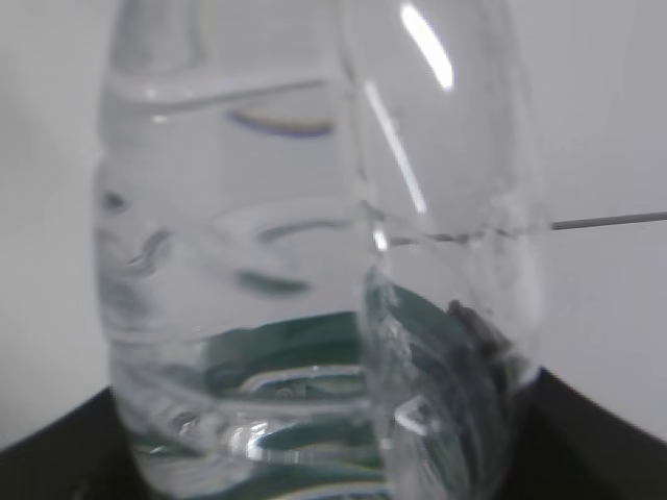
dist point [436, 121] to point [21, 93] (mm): 233
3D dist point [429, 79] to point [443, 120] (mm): 27
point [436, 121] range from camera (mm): 334
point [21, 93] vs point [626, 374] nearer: point [21, 93]
